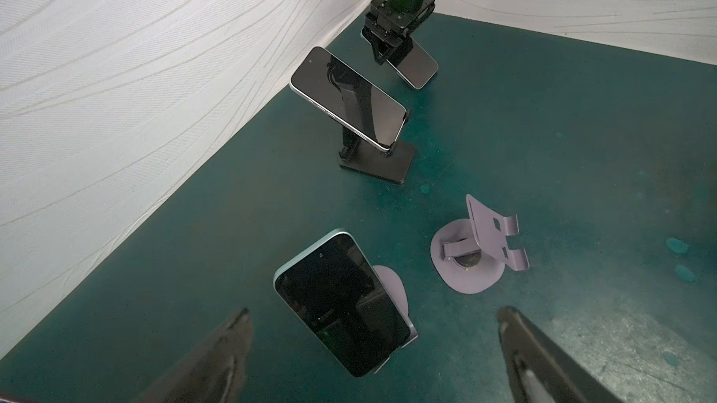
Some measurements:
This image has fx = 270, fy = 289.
(1) Compute the distance between the fingertips and the purple phone stand seen at column 467, row 272. Give it in inches. Round it.
Solution: 10 in
(2) Lateral offset direction of the propped phone seen at column 327, row 283 relative to the TCP: left or right?
Solution: left
(3) How far forward is the black stand seen at column 361, row 157, measured from the fingertips along where the gripper points in inches? Round it.
Solution: 13 in
(4) With respect to the gripper, is the black stand seen at column 361, row 157 located on the left or on the right?
Solution: left
(5) Along the approach axis only, how far from the fingertips to the propped phone seen at column 327, row 283 in inches? Round it.
Solution: 4 in
